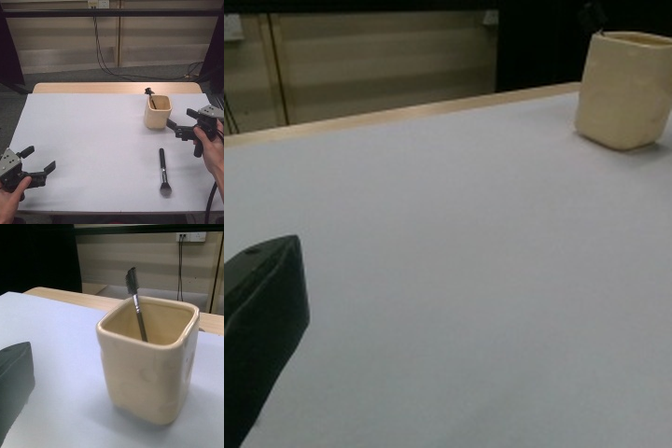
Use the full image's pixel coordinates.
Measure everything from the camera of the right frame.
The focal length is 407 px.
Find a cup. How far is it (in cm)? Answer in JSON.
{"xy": [630, 88], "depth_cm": 40.3}
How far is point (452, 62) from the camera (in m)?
1.734
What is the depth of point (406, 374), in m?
0.195
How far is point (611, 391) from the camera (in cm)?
19.3
